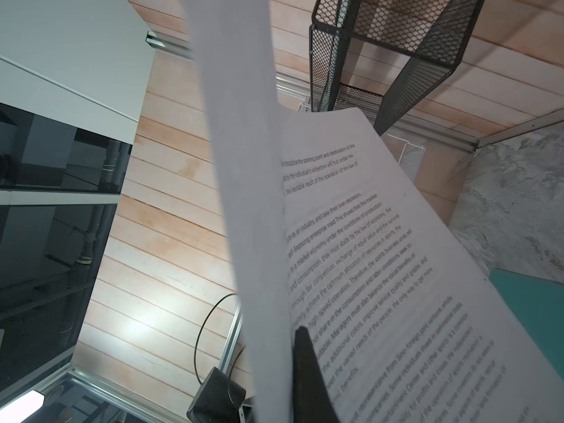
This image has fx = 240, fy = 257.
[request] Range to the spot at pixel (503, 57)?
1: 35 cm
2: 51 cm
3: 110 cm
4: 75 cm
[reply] 1: 35 cm
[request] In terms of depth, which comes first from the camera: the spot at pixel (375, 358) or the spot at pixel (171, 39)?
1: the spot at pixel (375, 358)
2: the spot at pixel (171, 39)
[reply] 1: the spot at pixel (375, 358)
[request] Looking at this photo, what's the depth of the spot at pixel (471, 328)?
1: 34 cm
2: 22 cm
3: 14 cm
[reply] 3: 14 cm
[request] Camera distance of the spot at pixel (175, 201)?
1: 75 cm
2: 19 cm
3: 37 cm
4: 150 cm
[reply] 1: 75 cm
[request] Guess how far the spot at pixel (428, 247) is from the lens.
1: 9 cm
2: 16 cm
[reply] 2: 16 cm
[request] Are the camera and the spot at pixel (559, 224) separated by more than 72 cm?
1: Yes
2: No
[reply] 2: No
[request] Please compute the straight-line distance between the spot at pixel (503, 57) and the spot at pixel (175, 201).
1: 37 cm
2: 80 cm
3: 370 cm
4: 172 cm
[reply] 2: 80 cm
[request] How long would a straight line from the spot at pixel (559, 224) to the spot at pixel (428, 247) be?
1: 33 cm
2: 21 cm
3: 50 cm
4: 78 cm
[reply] 1: 33 cm
